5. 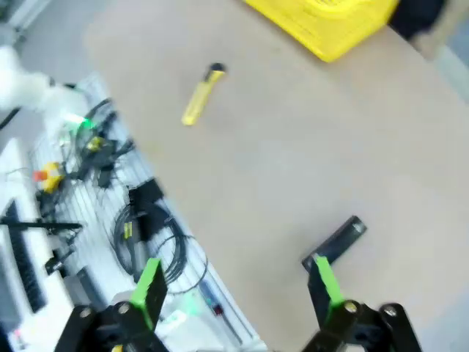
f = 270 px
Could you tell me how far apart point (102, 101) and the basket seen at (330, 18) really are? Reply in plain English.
Roughly 74.0 centimetres.
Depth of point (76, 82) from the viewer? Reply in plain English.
188.4 centimetres or so.
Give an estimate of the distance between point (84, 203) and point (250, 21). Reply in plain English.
70.0 centimetres
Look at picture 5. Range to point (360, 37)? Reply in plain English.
41.4 centimetres.
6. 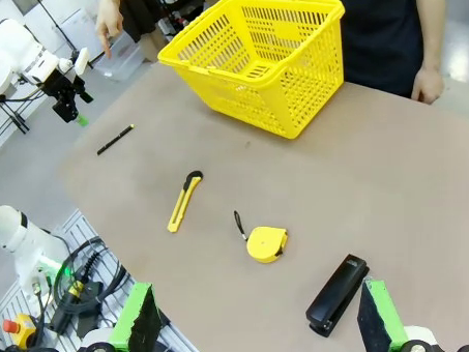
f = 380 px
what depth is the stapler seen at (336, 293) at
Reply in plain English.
It's roughly 47.1 centimetres from the lens.
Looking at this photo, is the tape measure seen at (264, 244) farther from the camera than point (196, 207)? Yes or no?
No.
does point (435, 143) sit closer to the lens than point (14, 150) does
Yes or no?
Yes.
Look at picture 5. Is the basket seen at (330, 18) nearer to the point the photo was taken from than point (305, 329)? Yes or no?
Yes.
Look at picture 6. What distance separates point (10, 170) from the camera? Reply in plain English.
330.9 centimetres.
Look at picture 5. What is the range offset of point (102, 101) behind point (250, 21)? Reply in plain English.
That's about 25.3 centimetres.
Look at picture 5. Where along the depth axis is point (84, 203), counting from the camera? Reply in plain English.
It's about 74.5 centimetres away.
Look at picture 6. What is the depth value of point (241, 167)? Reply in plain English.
Around 75.2 centimetres.
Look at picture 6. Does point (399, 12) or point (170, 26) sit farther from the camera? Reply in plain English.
Point (170, 26), by depth.
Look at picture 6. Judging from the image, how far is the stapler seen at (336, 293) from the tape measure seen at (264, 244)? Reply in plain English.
About 15.9 centimetres, straight-line.
